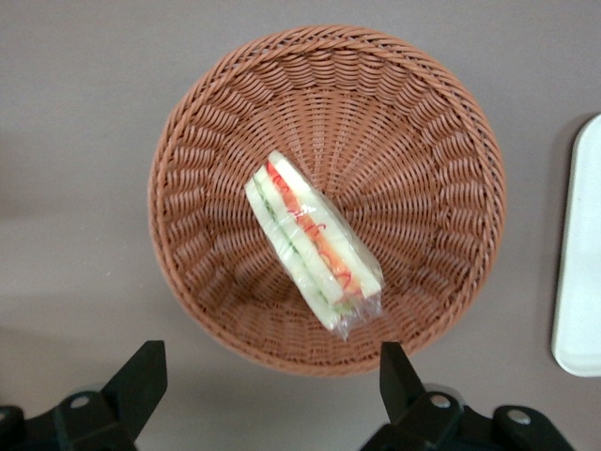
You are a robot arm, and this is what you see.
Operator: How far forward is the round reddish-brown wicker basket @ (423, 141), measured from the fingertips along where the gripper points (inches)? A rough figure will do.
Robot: ~7 in
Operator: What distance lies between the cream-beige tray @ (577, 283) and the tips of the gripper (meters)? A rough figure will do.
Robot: ~0.35 m
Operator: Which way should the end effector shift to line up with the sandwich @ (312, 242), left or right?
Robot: Right
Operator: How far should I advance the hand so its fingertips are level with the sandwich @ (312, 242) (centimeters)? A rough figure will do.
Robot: ~10 cm
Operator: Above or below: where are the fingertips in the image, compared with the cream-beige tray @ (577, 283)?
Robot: Below
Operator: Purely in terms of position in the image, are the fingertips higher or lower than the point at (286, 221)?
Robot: Lower
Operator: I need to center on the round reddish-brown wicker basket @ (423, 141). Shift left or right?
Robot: Right
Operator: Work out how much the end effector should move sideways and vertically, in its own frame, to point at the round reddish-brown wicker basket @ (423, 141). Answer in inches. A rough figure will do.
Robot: Right: 5 in and up: 4 in
